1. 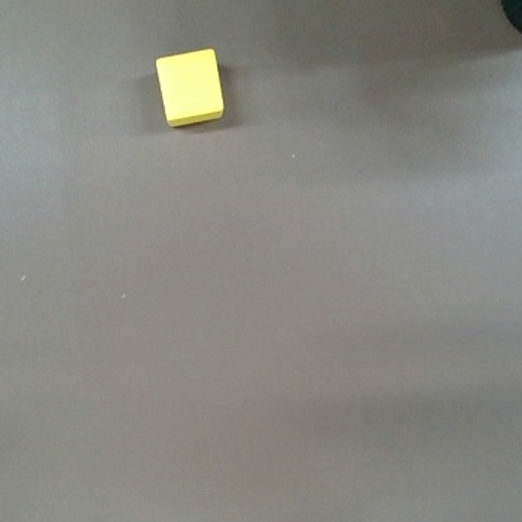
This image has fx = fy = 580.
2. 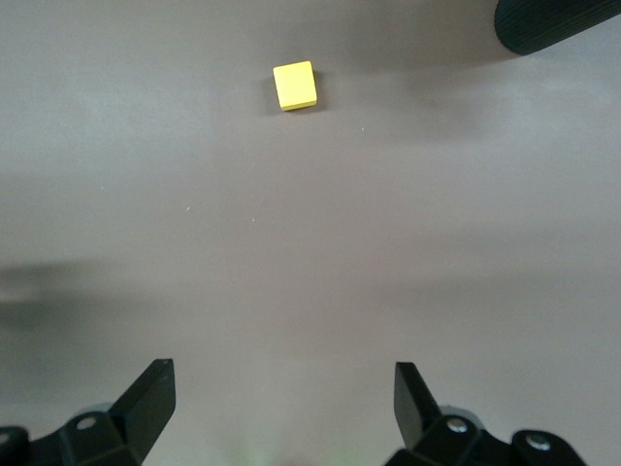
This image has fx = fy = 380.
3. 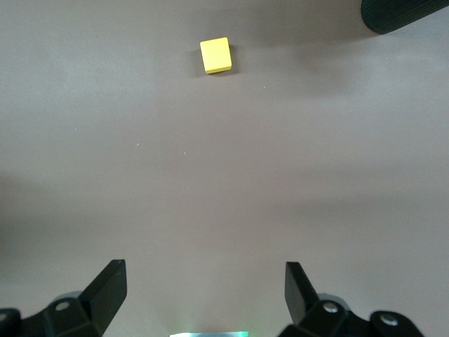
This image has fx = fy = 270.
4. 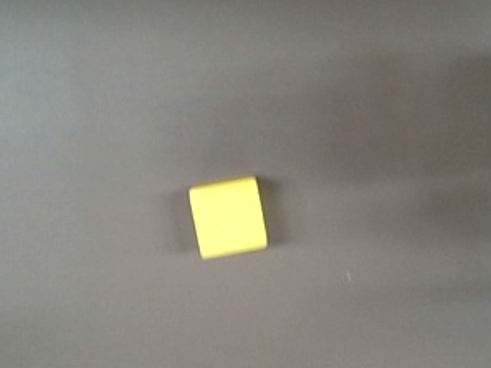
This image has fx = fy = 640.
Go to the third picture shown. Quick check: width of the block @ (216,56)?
5.1 cm.
